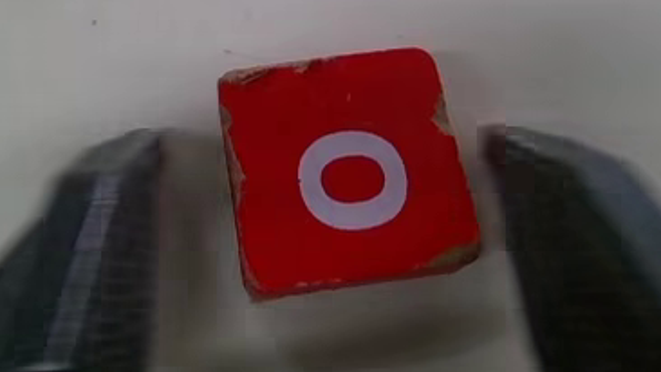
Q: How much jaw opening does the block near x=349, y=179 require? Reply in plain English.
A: Measured across, the block near x=349, y=179 comes to 3.0 cm.
